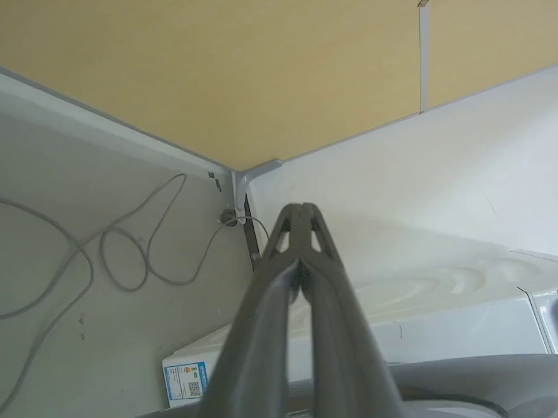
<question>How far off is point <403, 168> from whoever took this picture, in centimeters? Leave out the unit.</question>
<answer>100.1</answer>
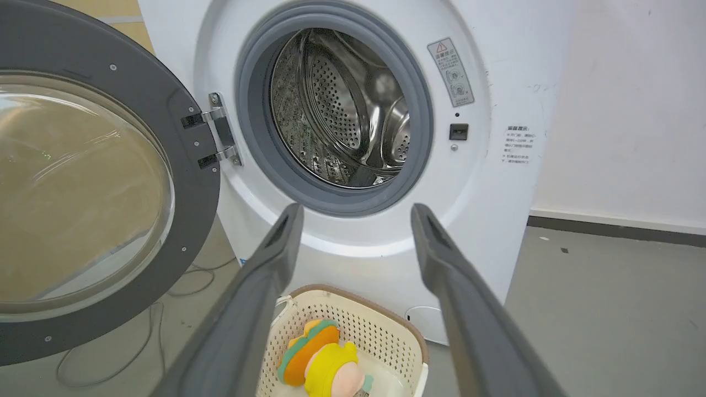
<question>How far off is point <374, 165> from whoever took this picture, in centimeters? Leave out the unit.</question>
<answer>84.0</answer>
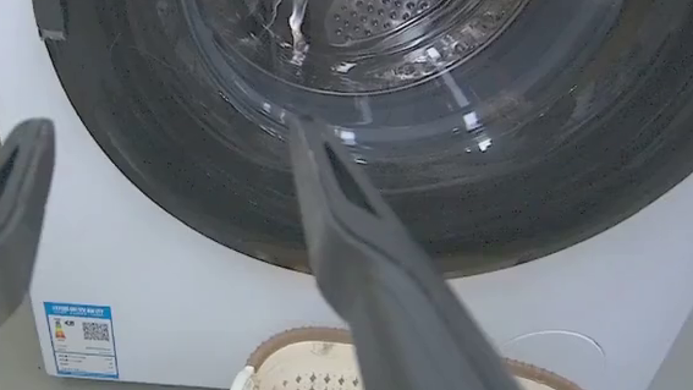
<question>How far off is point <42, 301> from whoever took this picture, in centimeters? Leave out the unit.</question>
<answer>54.9</answer>
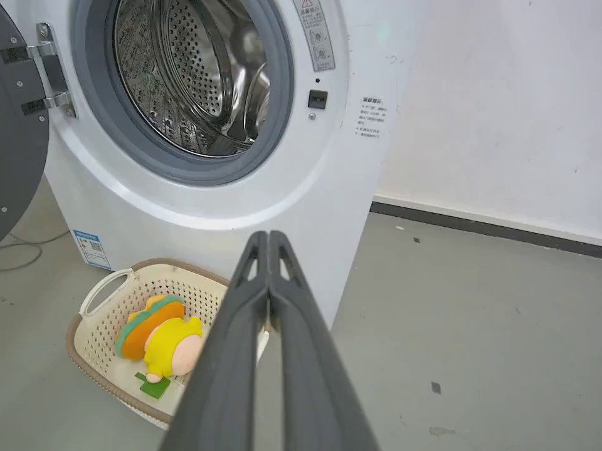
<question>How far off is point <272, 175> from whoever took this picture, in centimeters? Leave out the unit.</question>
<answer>46.5</answer>
